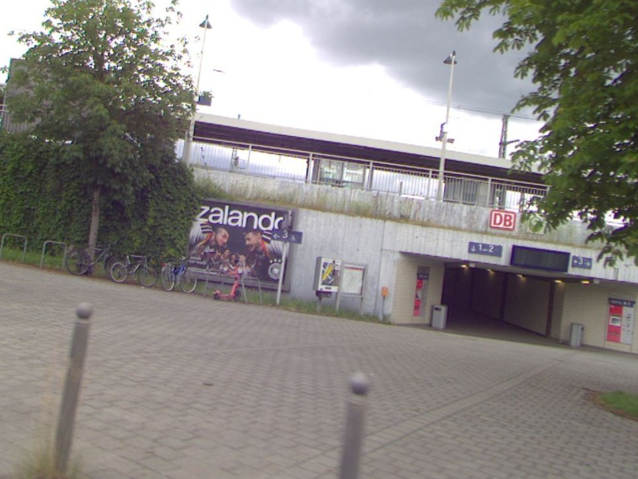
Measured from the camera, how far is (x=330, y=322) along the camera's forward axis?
57.3 ft

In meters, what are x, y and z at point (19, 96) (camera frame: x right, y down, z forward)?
(-9.53, -4.36, 19.78)

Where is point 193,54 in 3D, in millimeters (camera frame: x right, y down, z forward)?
(-4326, -6091, 21781)

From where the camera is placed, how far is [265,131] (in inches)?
1441

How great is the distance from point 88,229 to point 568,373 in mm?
15539

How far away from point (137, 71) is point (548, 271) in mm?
16090

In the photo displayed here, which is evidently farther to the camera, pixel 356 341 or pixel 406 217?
pixel 406 217

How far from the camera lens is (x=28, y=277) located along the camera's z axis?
14.3 metres

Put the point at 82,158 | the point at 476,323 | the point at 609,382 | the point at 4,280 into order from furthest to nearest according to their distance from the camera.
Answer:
1. the point at 476,323
2. the point at 82,158
3. the point at 609,382
4. the point at 4,280

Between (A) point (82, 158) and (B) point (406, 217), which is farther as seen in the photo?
(B) point (406, 217)

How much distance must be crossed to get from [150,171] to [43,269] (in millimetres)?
5608

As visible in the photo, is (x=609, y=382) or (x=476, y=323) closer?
(x=609, y=382)

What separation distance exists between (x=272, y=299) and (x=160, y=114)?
6.82 meters

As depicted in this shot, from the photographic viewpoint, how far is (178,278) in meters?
22.5

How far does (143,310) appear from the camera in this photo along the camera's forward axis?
11.8 metres

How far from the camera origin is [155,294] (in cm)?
1651

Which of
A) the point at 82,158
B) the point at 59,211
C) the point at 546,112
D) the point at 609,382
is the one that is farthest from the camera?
the point at 59,211

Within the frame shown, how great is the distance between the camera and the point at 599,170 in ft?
41.3

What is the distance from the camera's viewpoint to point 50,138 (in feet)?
60.9

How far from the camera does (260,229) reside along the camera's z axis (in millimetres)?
23261

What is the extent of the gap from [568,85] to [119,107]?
12230 mm

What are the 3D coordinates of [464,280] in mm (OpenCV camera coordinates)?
(8104, 2196, 38050)

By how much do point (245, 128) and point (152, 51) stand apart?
1656cm
